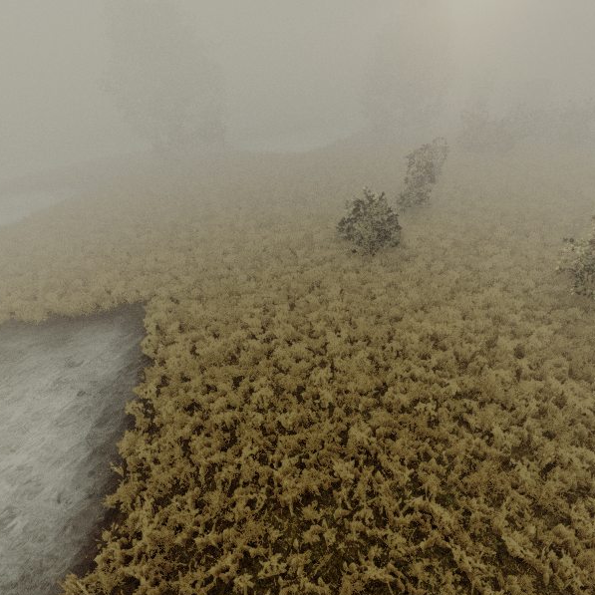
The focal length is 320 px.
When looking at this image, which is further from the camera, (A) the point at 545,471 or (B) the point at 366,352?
(B) the point at 366,352

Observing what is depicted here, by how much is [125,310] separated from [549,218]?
22135 mm

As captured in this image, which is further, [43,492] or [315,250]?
[315,250]

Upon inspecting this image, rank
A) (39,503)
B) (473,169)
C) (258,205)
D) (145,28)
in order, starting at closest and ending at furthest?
1. (39,503)
2. (258,205)
3. (473,169)
4. (145,28)

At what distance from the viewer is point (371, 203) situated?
14901 millimetres

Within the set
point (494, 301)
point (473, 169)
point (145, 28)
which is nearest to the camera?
point (494, 301)

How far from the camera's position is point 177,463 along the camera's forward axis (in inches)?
307

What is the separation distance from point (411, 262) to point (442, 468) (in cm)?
987

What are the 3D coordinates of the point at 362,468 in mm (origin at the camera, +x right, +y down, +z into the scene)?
(1497, 3951, 7244)

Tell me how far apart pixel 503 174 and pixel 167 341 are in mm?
28159

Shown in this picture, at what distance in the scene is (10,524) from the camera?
7.33 m

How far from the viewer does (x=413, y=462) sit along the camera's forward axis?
738 cm

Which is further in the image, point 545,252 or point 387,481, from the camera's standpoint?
point 545,252

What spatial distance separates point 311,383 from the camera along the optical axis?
9534 millimetres

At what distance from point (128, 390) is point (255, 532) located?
20.7 feet

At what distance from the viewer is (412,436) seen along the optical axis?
7780 mm

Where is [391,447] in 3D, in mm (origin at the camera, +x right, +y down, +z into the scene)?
(2210, 3545, 7397)

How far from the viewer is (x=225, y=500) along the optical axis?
23.2ft

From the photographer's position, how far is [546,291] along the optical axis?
38.9 ft

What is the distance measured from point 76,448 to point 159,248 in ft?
41.7

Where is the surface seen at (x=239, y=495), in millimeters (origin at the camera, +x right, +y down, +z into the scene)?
(-1258, 4340, 6924)
